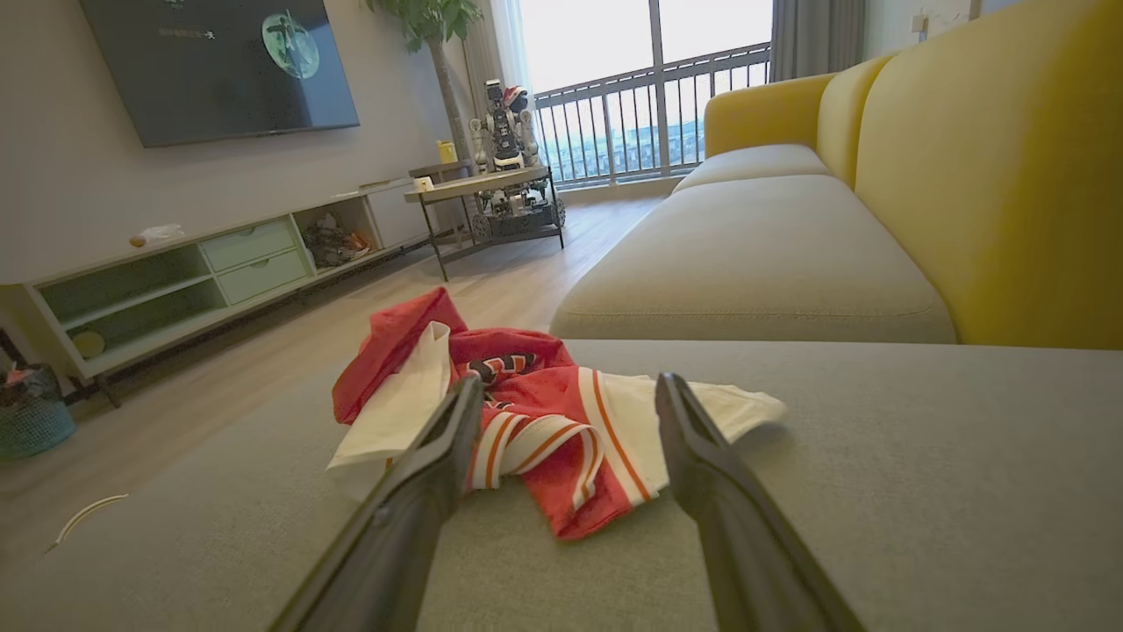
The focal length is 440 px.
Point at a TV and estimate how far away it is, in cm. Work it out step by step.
Position in the image: (224, 64)
Opposite edges: (111, 74), (337, 50)
Apparent span = √((337 - 111)² + (74 - 50)²) = 227 px
True span ≈ 102.1 cm
Distance = focal length · true span / apparent span = 440 · 102.1 / 227 = 197.9 cm
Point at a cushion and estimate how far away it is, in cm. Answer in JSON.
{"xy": [758, 260], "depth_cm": 69.6}
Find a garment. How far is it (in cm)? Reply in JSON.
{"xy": [582, 444], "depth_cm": 28.8}
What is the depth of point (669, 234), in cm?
93.0
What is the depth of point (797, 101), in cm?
193.9
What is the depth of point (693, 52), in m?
2.75
